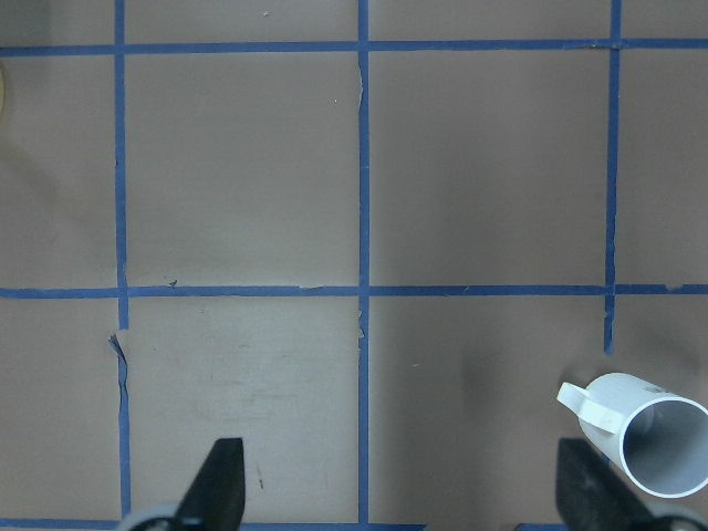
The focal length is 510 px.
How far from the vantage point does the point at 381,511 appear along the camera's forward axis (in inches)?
20.16

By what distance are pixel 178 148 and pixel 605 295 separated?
0.442 metres

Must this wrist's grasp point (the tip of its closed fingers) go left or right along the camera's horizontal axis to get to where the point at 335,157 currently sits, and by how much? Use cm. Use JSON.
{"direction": "left", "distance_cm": 3.4}

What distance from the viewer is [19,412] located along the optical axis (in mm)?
515

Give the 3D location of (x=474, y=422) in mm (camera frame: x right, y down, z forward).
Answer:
(114, 156, 507)

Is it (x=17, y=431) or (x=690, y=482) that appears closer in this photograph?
(x=690, y=482)

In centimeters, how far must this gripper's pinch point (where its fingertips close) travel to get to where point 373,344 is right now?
34.6

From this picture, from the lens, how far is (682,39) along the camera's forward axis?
0.487 m

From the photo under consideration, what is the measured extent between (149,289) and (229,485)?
418 mm

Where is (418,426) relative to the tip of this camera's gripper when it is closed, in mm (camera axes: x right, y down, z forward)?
(48, 102, 348)

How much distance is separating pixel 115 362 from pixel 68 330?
57mm

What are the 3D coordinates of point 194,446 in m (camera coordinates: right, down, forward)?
(-0.165, 0.183, 0.513)

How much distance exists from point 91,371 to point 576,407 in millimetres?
472

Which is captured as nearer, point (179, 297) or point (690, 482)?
point (690, 482)

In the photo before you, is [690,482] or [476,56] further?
[476,56]

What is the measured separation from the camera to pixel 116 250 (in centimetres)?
50.8

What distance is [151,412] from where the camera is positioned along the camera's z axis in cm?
51.3

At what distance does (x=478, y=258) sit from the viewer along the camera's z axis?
1.644ft

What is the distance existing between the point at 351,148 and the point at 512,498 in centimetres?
38.2

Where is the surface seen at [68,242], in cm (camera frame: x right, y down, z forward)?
(-28.9, -2.2, 50.8)

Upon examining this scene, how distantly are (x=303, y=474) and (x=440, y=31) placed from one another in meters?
0.455

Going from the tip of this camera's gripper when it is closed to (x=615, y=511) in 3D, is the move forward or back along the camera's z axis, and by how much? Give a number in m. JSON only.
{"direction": "back", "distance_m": 0.048}

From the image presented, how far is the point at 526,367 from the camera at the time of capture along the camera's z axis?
50.4 centimetres

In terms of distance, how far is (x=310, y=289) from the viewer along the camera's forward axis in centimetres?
50.5

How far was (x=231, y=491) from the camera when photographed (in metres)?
0.131
